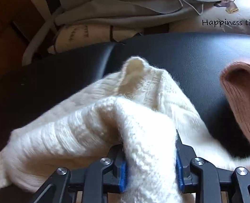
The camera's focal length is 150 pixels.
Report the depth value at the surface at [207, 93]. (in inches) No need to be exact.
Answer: 8 in
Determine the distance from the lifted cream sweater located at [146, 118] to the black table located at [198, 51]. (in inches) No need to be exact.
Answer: 8 in
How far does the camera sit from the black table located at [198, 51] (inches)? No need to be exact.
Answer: 9 in
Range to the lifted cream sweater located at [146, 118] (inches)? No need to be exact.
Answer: 4 in
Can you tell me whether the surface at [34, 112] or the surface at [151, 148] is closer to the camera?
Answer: the surface at [151, 148]
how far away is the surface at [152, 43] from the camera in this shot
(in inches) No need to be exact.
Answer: 11 in
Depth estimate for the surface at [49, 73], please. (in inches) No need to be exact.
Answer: 15 in
